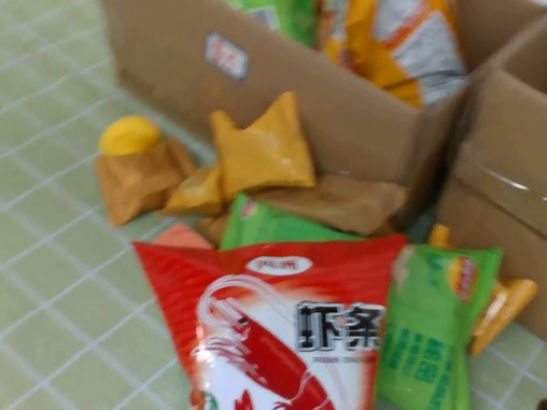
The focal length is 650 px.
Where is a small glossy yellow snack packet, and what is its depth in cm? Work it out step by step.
Position in the image: (264, 155)
Opposite edges: (220, 154), (304, 138)
Span in pixels = √((304 − 220)² + (154 − 138)²) = 86 px
Physical span ≈ 6.5 cm
Depth = focal length × physical span ÷ span in pixels = 650 × 6.5 ÷ 86 = 49.1 cm
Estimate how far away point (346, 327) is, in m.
0.372
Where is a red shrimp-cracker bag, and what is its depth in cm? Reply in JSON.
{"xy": [276, 323], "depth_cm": 36.2}
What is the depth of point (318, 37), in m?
0.516
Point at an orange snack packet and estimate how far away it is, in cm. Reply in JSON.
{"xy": [513, 295], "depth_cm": 48.7}
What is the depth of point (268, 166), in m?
0.485
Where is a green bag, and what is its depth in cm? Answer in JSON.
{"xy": [442, 290], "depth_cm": 44.1}
